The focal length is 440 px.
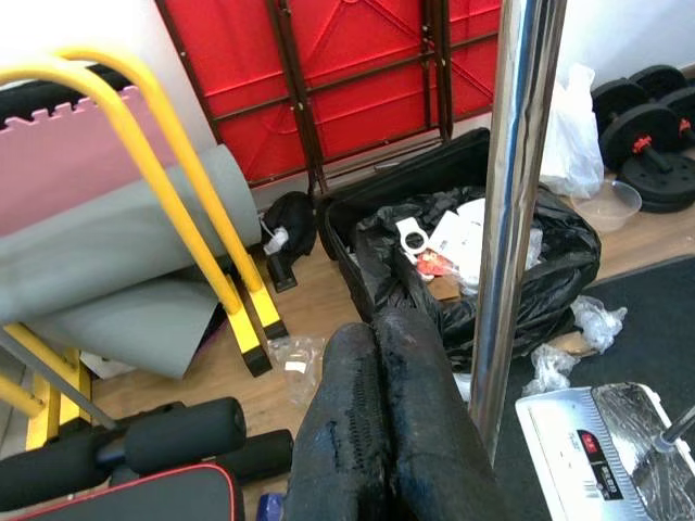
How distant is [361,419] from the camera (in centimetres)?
6.6

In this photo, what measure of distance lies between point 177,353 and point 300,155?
0.582m

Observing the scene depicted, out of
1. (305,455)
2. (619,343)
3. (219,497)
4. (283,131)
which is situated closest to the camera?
(305,455)

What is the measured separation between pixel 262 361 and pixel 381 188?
0.477m

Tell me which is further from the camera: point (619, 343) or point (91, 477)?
point (619, 343)

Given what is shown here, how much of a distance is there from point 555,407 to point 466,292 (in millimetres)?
270

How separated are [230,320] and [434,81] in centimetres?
79.8

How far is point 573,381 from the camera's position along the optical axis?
864 mm

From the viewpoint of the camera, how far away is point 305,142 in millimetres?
1112

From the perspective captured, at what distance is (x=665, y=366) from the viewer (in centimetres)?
86.2

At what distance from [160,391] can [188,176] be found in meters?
0.513

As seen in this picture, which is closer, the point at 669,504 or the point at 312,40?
the point at 669,504

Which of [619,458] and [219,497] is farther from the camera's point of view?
[619,458]

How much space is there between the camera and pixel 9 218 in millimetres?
1027

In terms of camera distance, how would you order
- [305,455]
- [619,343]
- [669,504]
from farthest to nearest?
[619,343], [669,504], [305,455]

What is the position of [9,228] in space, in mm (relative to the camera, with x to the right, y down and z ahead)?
(-827, -74, 1041)

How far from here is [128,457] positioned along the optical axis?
1.507ft

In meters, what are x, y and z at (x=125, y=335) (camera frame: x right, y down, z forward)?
(-0.490, 0.165, 0.933)

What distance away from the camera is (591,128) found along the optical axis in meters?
1.153

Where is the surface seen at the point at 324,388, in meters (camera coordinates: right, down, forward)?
(-0.005, 0.022, 0.075)

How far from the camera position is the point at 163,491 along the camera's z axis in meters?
0.434

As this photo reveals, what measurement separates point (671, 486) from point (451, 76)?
37.44 inches

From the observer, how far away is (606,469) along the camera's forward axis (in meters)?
0.731
